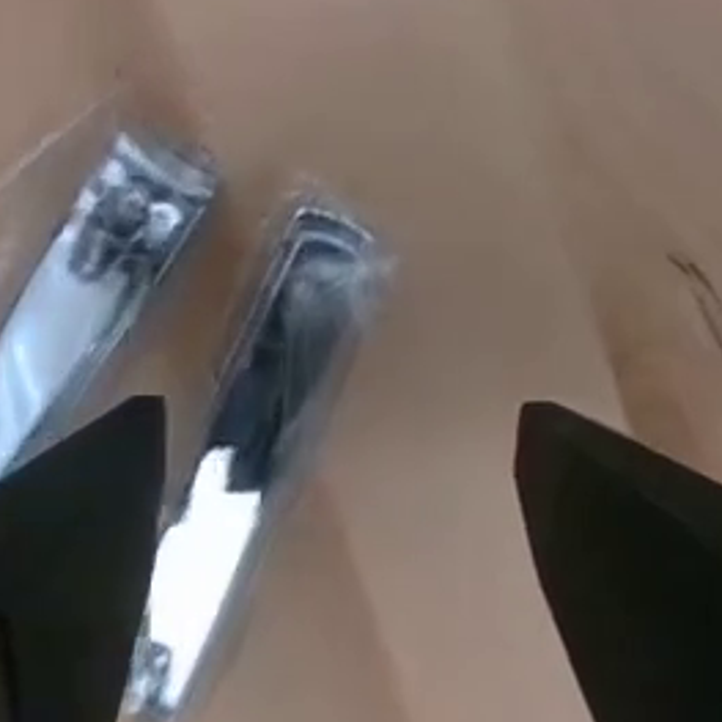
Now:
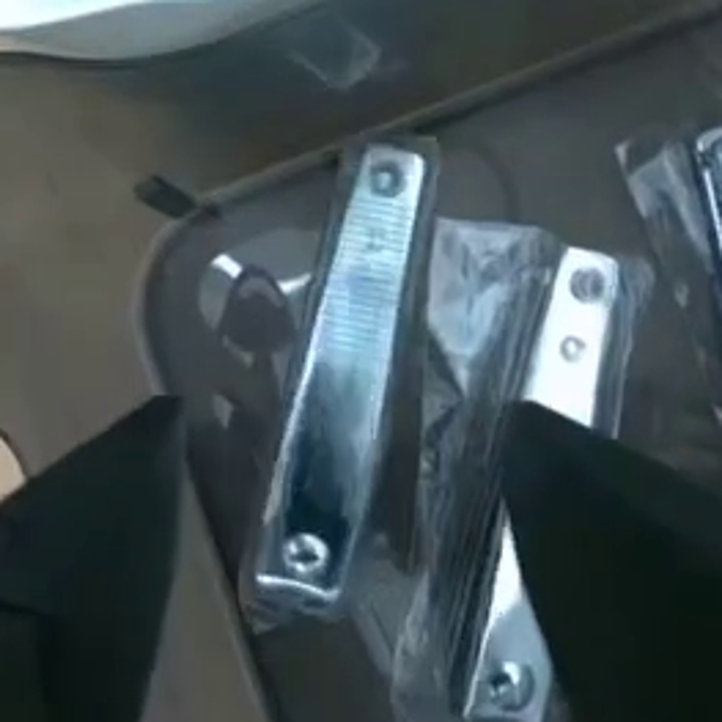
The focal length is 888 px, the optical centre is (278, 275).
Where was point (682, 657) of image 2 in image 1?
on the gripper
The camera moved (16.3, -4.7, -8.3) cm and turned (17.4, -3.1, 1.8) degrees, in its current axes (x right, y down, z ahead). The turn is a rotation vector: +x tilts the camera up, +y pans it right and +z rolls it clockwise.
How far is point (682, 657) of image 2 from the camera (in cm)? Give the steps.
Match in image 1: it moves with the camera, so can't triangulate
Estimated depth ≈ 6.7 cm
